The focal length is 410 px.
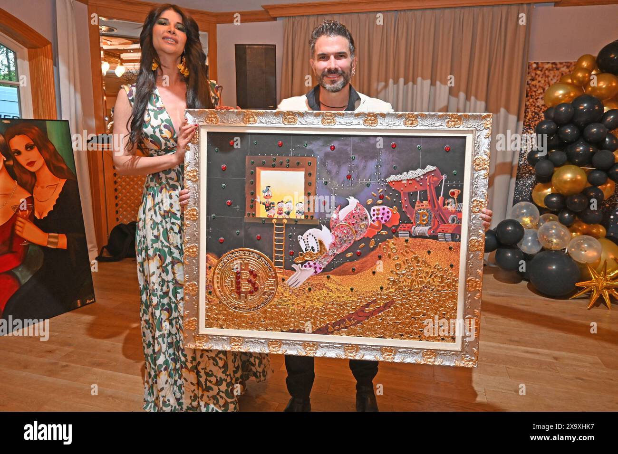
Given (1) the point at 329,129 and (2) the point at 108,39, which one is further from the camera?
(2) the point at 108,39

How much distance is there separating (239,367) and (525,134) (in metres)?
4.37

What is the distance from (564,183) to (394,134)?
3.07 metres

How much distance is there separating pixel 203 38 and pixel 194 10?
0.34 m

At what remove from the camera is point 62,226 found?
9.43ft

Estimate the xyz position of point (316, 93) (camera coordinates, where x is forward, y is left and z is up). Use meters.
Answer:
(1.91, -0.03, 0.62)

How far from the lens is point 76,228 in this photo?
2.96 m

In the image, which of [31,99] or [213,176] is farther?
[31,99]

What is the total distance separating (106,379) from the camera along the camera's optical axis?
2350 millimetres

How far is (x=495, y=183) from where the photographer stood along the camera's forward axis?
15.8 feet

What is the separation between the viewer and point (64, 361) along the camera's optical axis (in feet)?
8.34

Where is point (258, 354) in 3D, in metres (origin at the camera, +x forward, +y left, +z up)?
(2.11, 0.26, -0.66)

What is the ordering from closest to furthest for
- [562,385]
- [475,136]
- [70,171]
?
[475,136], [562,385], [70,171]

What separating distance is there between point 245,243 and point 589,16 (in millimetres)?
4949

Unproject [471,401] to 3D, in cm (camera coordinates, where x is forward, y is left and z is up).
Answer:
(222, -88, -95)

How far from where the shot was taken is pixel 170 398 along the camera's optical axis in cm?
184

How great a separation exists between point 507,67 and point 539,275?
2.41 metres

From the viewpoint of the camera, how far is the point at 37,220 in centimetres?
275

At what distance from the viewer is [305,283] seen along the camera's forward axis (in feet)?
4.80

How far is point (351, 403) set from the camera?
217 cm

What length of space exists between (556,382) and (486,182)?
171cm

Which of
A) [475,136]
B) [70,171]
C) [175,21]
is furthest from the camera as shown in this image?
[70,171]
